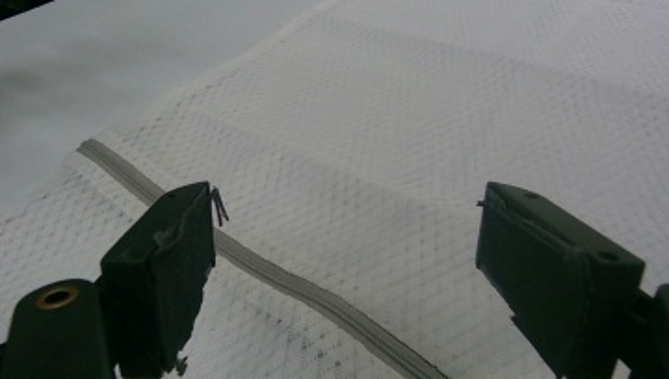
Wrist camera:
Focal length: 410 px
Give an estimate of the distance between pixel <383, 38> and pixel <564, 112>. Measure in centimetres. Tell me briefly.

14.8 centimetres

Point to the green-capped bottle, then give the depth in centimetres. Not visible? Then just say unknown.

unknown

